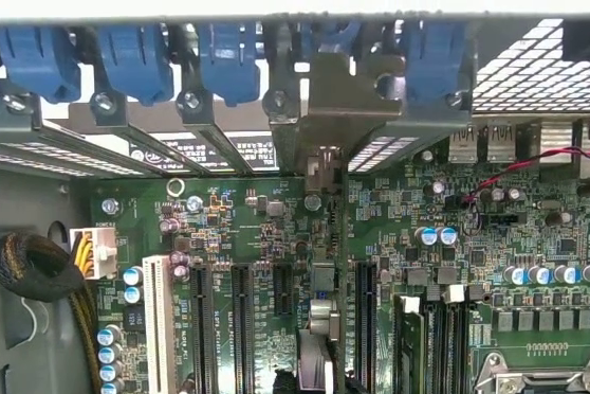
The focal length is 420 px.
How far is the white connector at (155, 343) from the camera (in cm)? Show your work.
Physical size ≈ 1.3 cm
Edges: (145, 344), (174, 342)
Size in the image = √((174 - 145)² + (344 - 342)²) = 29 px
Distance = focal length × physical size / size in the image = 420 × 1.3 / 29 = 18.8 cm
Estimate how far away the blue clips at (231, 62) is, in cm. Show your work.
Physical size ≈ 1.1 cm
Edges: (200, 65), (254, 61)
Size in the image = √((254 - 200)² + (65 - 61)²) = 54 px
Distance = focal length × physical size / size in the image = 420 × 1.1 / 54 = 8.6 cm
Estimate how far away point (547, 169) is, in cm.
19.5
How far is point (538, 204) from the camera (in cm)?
20.7
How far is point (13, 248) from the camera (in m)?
0.147
